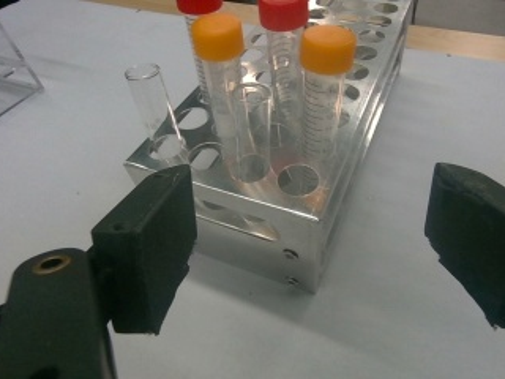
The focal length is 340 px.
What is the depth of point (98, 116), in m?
0.31
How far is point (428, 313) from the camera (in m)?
0.18
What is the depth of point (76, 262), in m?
0.07
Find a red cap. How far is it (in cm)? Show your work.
Location: (281, 18)
Edges: (261, 15), (308, 15)
Size in the image = 308 − 261 = 47 px
Actual size ≈ 1.9 cm
Distance from the camera = focal length × actual size / size in the image = 340 × 1.9 / 47 = 13.7 cm
